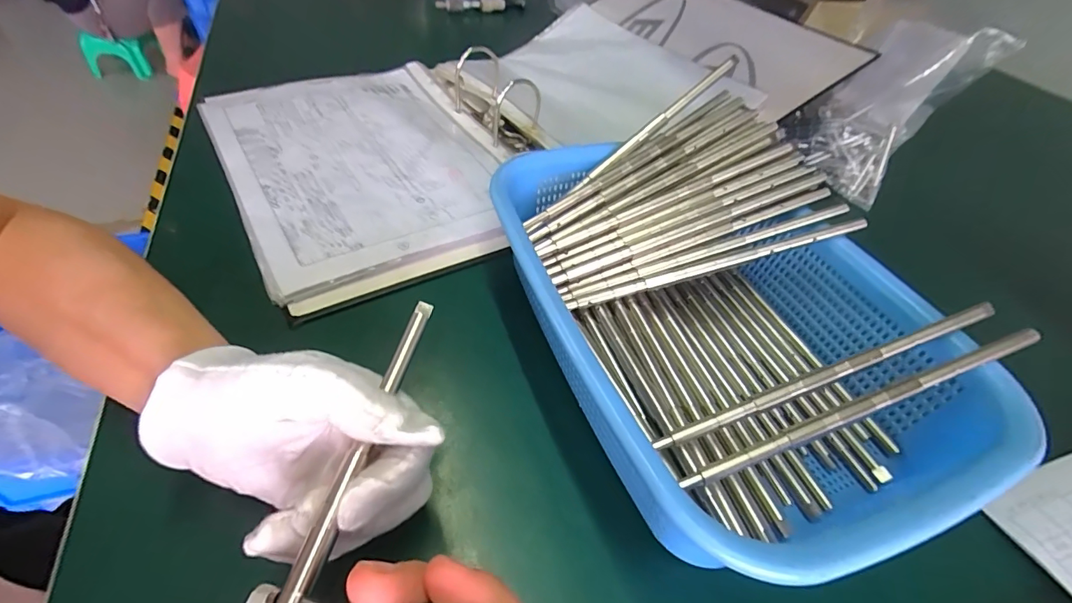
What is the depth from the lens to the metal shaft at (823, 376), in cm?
23.6
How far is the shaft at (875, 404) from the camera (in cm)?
22.3
